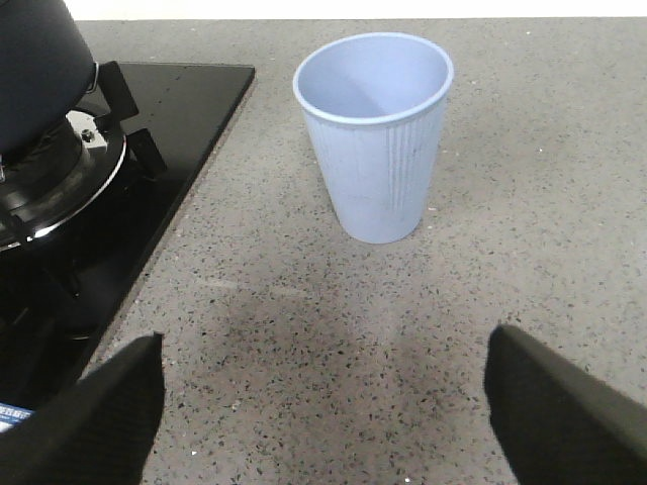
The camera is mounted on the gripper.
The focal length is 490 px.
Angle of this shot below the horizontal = 49 deg
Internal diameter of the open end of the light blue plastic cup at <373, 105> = 8 cm
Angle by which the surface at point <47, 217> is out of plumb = 70 deg
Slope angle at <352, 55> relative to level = 77 deg
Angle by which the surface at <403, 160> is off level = 82 deg
